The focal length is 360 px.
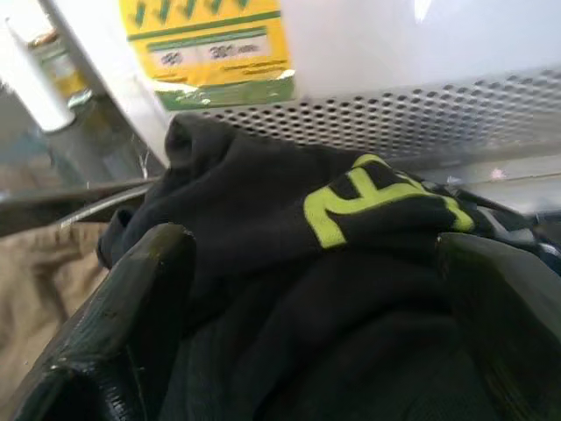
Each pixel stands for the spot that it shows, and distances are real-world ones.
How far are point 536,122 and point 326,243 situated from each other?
15.8cm

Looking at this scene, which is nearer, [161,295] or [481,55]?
[161,295]

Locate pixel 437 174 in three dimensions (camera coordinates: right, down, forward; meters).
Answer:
(0.110, -0.024, 0.252)

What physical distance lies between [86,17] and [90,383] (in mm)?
196

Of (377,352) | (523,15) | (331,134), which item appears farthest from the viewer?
(331,134)

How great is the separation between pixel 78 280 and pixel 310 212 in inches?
6.66

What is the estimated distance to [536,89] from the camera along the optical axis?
181 millimetres

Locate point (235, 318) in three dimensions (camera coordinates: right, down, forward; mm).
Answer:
(-18, 41, 130)

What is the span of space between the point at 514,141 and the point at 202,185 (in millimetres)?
192

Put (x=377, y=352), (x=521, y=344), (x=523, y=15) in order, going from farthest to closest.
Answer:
1. (x=523, y=15)
2. (x=377, y=352)
3. (x=521, y=344)

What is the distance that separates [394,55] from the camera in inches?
6.83

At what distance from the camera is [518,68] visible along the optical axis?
0.566 ft

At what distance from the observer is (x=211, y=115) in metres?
0.212

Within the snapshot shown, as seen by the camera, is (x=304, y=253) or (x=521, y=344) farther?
(x=304, y=253)

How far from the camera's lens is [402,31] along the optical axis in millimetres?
164

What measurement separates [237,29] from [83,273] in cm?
17.7

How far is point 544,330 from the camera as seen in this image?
0.060 m

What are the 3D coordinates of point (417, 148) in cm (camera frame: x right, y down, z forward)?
(8.6, -3.8, 22.8)

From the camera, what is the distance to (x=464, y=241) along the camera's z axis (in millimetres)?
87

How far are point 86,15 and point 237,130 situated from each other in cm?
9.6

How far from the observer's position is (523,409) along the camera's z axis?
0.065 m

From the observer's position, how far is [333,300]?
12.6 cm

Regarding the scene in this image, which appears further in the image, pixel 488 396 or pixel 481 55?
pixel 481 55
